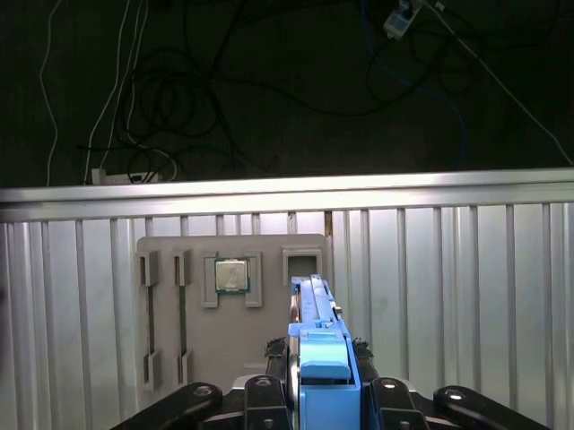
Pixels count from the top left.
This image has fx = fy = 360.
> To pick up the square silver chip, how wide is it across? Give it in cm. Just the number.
3.3
